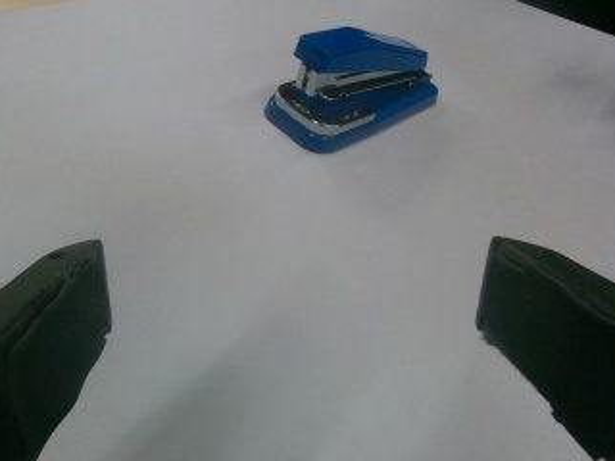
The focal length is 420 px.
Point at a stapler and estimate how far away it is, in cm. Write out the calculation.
Pixel: (360, 89)
Edges: (267, 116), (417, 48)
Size in the image = sqrt((417 - 267)^2 + (116 - 48)^2) = 165 px
Actual size: about 11.0 cm
Distance = focal length * actual size / size in the image = 420 * 11.0 / 165 = 28.0 cm
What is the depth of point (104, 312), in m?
0.088
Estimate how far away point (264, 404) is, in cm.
14.3
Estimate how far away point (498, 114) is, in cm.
31.4
